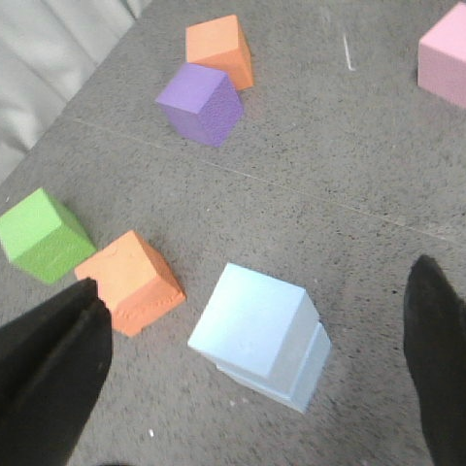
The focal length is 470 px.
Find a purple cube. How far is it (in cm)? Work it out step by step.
Location: (201, 104)
Edges: (172, 78), (233, 126)
Size in the image = sqrt((233 - 172)**2 + (126 - 78)**2) = 78 px
Real size ~ 8.4 cm
Depth = focal length * real size / size in the image = 470 * 8.4 / 78 = 50.6 cm
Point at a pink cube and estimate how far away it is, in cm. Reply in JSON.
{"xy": [464, 52], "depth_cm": 43.6}
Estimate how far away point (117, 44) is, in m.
0.690
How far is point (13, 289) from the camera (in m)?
0.510
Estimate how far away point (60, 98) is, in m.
0.643
